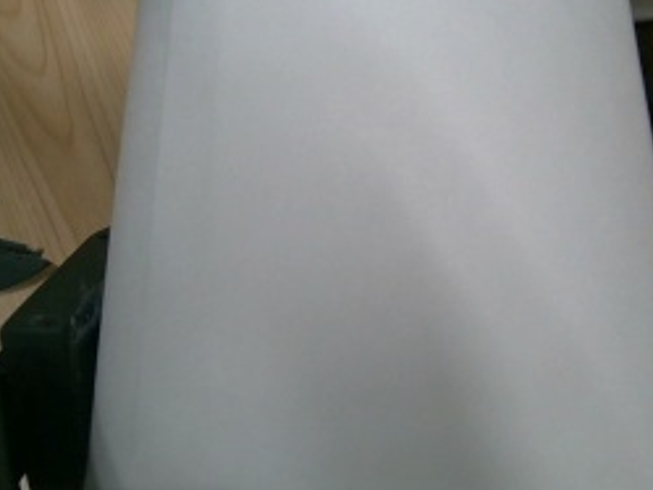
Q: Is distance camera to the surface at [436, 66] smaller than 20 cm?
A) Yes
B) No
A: A)
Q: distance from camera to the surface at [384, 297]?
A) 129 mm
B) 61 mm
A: B)
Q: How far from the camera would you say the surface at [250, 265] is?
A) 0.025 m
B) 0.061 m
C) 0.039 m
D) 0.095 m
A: B)
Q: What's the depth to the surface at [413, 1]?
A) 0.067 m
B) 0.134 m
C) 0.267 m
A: A)
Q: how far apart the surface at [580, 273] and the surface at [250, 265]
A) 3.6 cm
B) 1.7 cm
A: A)
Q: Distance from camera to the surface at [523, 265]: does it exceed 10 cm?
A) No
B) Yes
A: A)
